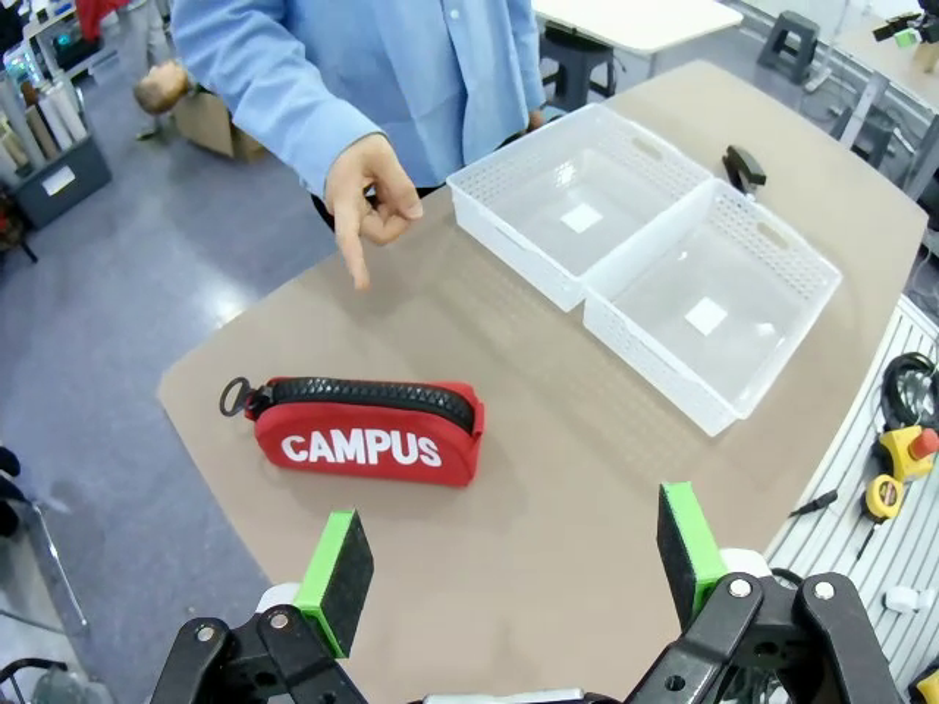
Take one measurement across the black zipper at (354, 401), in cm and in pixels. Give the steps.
Physical size ≈ 20.0 cm
Edge pixels: (251, 395), (474, 410)
Apparent size = √((474 − 251)² + (410 − 395)²) = 224 px
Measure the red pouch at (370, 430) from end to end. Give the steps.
Physical size ≈ 19.9 cm
Edge pixels: (256, 426), (480, 435)
Apparent size = √((480 − 256)² + (435 − 426)²) = 224 px
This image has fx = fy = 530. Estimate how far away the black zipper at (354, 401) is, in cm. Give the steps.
Depth = focal length × physical size ÷ apparent size = 530 × 20.0 ÷ 224 = 47.3 cm
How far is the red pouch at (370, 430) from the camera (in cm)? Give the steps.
Depth = focal length × physical size ÷ apparent size = 530 × 19.9 ÷ 224 = 47.1 cm
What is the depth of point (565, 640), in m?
0.43
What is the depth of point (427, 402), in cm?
43.1
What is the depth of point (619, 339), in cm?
54.8
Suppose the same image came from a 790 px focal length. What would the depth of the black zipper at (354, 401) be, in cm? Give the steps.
Depth = focal length × physical size ÷ apparent size = 790 × 20.0 ÷ 224 = 70.5 cm
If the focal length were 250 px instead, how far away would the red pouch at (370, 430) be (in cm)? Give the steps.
Depth = focal length × physical size ÷ apparent size = 250 × 19.9 ÷ 224 = 22.2 cm
